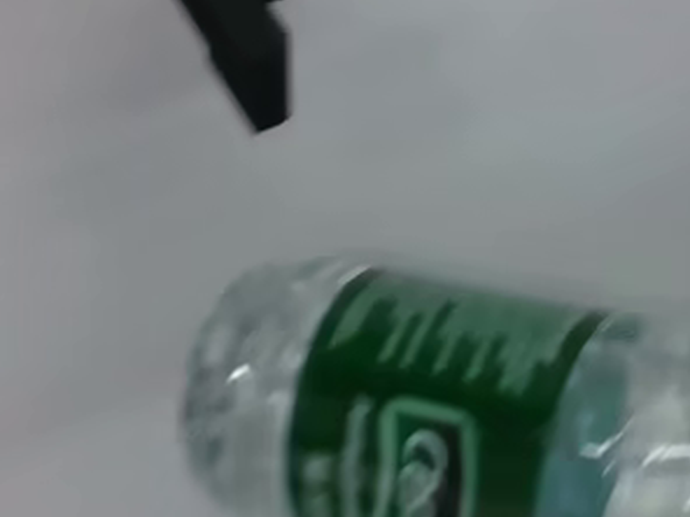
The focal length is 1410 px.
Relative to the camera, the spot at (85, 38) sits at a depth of 17.8 in.
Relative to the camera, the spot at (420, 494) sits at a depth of 10.5 in.
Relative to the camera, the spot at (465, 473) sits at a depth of 10.3 in.
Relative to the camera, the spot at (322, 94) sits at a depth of 16.0 in.
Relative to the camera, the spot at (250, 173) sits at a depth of 15.6 in.
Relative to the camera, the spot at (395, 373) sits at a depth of 10.6 in.
